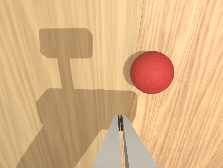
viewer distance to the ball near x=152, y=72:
17 cm
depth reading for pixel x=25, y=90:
26 cm
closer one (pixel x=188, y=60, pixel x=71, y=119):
Pixel x=188, y=60
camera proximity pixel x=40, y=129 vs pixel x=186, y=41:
Pixel x=186, y=41
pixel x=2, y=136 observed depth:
31 cm
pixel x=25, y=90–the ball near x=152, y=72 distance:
22 cm
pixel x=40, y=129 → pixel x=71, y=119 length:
7 cm
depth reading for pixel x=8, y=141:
32 cm
